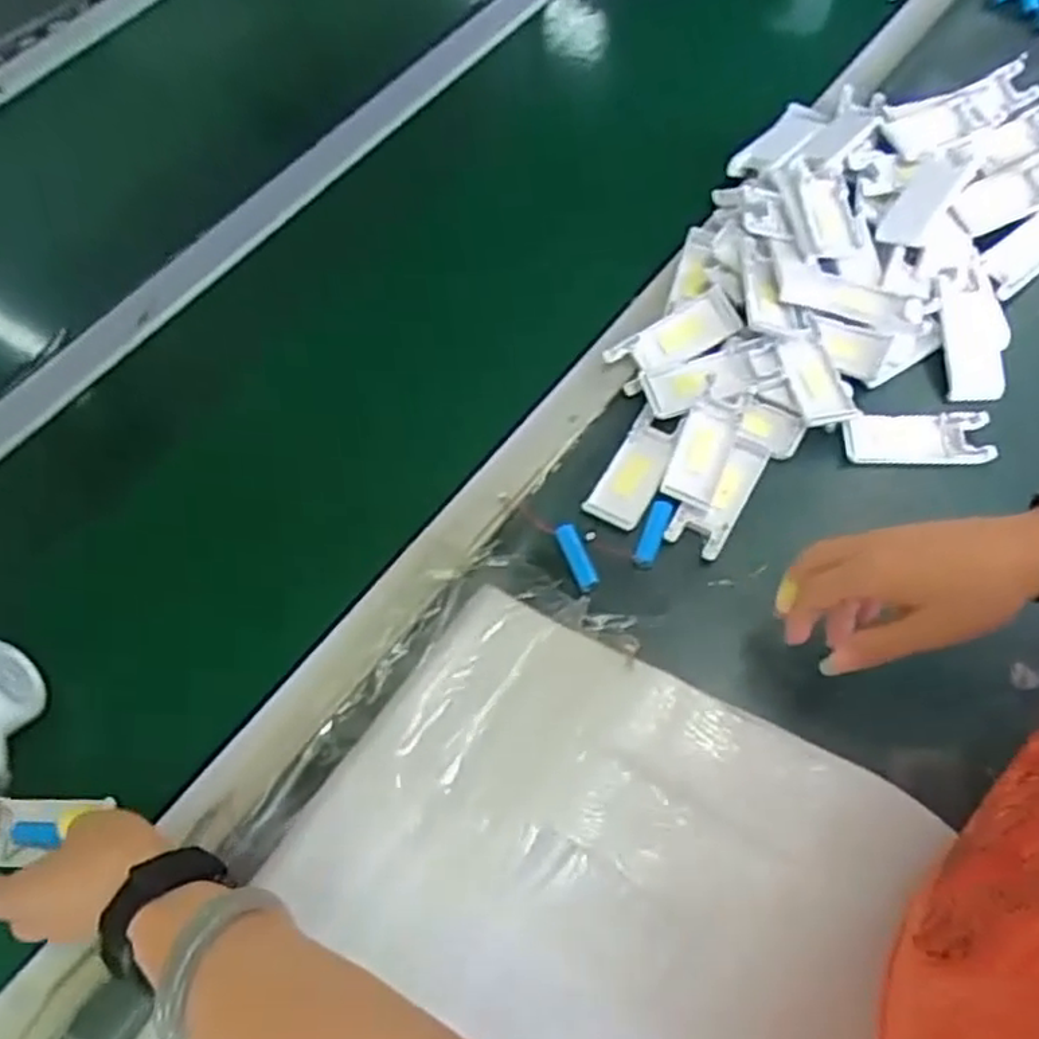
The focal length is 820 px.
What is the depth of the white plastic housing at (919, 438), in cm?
60.5
